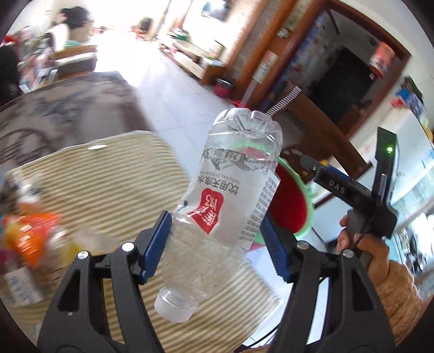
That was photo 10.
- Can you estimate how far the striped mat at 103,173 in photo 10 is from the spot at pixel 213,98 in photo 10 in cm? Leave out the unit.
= 217.0
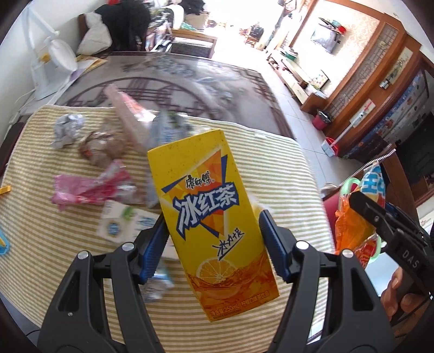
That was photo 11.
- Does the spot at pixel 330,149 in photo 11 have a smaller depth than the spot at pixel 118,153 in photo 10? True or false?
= False
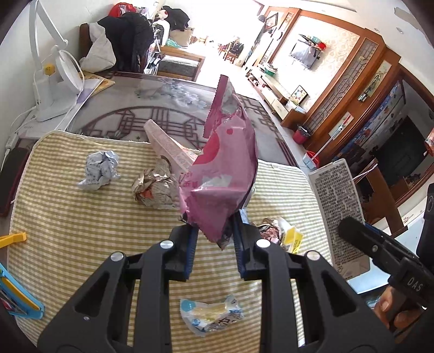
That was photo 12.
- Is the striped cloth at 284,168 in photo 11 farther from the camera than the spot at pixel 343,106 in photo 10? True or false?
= False
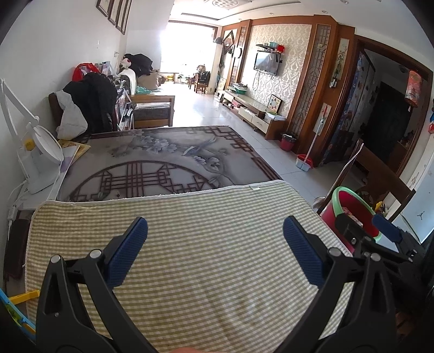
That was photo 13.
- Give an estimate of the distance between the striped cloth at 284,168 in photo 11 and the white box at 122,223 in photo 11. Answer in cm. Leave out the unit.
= 33.1
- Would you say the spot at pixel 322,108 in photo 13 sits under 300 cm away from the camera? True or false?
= True
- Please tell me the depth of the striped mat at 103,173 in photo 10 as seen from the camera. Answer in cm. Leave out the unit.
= 25.9
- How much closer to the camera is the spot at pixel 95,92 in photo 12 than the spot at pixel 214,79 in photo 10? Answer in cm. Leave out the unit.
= 196.3
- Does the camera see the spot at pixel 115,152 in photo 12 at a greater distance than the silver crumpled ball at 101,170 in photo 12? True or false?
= True
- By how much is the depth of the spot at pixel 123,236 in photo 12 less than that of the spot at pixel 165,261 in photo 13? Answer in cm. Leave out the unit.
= 4.7
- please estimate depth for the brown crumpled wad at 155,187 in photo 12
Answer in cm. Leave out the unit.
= 22.5
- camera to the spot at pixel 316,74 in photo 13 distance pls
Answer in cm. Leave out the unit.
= 181.7
